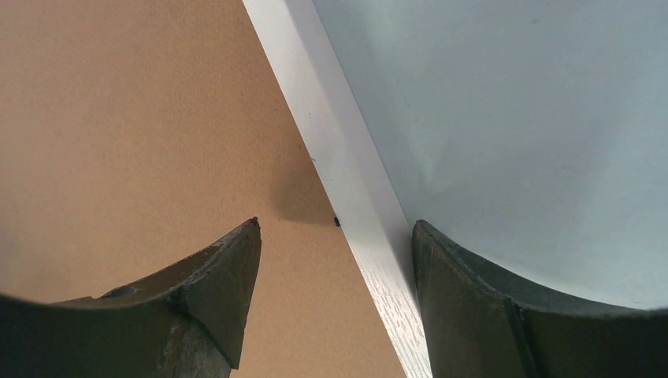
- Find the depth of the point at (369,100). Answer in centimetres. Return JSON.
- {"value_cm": 15.0}
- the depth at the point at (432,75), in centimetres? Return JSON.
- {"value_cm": 13.5}
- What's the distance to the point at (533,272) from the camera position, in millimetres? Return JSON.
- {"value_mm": 135}
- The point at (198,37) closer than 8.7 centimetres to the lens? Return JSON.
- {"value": false}
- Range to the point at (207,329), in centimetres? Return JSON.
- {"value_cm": 8.7}
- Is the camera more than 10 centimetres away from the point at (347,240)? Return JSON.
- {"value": true}
